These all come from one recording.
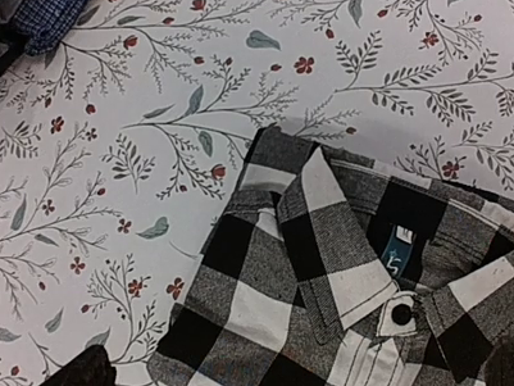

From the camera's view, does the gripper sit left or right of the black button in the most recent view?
left

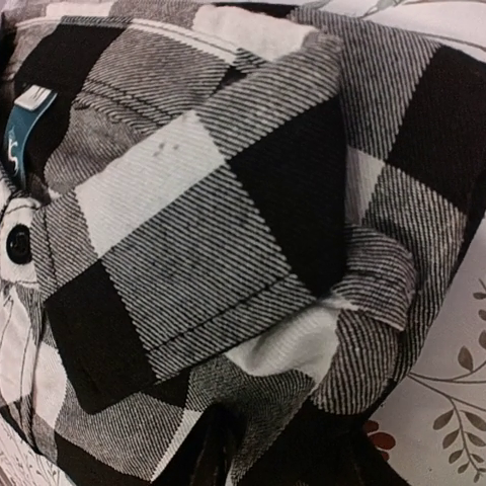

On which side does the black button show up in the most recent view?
left

